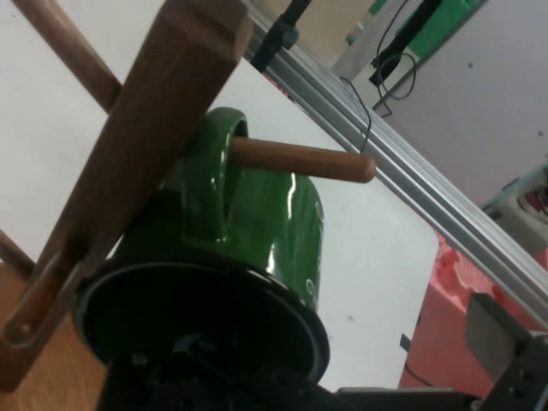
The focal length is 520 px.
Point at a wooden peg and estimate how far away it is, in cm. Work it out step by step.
Position in the image: (299, 160)
Edge pixels: (231, 151), (375, 170)
Size in the image = √((375 − 231)² + (170 − 151)²) = 145 px
Real size ≈ 4.5 cm
Depth = focal length × real size / size in the image = 520 × 4.5 / 145 = 16.1 cm
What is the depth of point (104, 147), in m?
0.161
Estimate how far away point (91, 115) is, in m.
0.504
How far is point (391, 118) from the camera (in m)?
1.099
